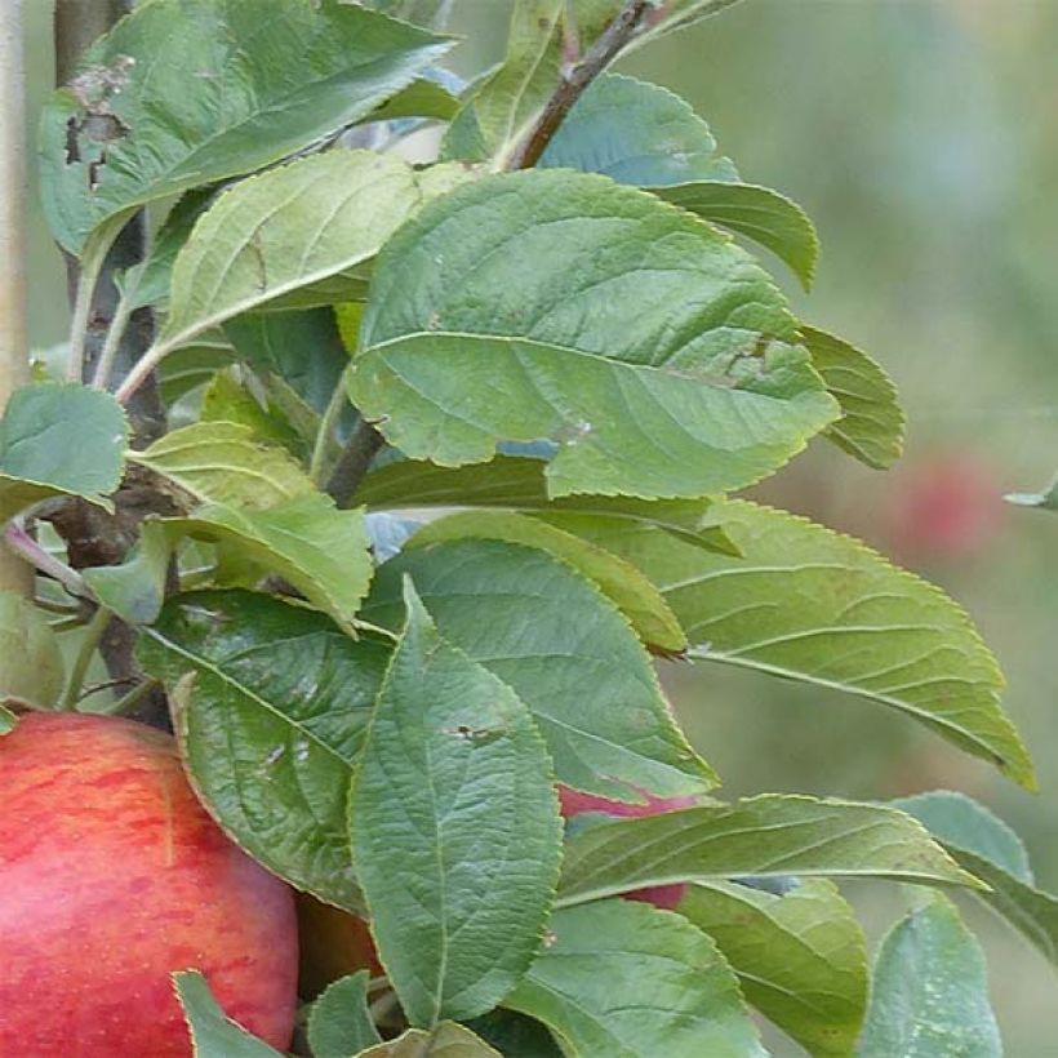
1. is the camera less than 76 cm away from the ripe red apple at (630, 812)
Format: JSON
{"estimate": true}
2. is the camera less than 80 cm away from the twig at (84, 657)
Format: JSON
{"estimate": true}
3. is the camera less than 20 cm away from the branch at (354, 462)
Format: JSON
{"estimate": false}
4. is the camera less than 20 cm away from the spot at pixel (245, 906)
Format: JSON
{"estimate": false}
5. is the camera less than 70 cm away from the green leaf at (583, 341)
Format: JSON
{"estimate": true}
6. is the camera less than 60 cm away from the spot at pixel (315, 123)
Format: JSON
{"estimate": true}
